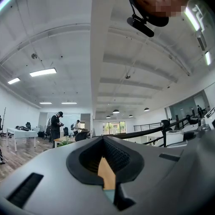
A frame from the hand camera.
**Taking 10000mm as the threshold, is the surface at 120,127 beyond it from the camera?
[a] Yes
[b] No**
b

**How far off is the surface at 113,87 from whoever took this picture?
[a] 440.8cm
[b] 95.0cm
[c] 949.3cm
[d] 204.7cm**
a

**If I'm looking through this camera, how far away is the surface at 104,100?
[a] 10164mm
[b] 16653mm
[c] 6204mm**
c

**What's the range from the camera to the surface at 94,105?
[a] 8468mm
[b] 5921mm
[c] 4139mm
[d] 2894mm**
d

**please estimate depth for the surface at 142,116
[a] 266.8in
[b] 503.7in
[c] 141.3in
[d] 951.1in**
a

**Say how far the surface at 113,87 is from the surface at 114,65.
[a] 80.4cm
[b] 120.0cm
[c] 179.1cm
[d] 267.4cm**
c

